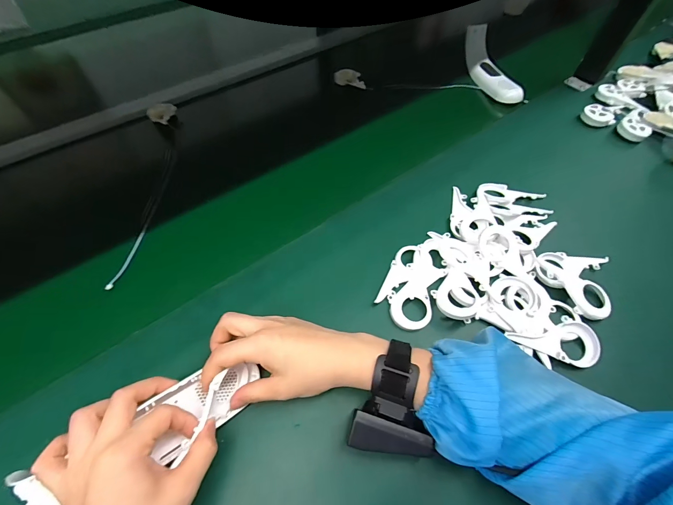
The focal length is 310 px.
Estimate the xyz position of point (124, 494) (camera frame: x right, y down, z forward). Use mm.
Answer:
(-137, 156, 198)

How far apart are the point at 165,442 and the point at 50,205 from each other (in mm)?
1638

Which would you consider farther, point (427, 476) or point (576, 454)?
point (427, 476)

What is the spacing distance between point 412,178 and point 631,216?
0.41 metres

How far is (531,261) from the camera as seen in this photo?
374 mm

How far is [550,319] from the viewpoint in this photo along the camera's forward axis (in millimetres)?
334

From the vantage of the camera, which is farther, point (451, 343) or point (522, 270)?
point (522, 270)

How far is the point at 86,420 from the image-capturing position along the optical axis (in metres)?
0.23

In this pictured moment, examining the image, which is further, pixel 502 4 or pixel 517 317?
pixel 502 4

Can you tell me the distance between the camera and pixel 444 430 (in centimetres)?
24.3

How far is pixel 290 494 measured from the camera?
0.27 m

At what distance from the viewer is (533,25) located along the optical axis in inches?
31.43

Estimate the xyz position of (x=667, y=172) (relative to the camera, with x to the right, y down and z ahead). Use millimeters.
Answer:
(503, -122, 467)

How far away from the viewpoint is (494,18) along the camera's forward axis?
847 millimetres

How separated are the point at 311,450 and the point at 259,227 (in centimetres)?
32.9

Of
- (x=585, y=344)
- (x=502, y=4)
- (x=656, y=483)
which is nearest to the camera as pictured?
(x=656, y=483)

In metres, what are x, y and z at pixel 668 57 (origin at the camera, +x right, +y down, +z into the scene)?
(0.642, -0.377, 0.594)

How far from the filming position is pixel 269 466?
28.0 centimetres

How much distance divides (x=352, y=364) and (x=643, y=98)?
71.4cm

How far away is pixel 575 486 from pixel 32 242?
199.3cm

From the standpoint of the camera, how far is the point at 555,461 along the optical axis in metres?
0.22

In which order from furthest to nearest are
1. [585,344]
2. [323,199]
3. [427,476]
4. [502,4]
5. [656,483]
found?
1. [502,4]
2. [323,199]
3. [585,344]
4. [427,476]
5. [656,483]

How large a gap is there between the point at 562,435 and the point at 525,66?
28.85 inches
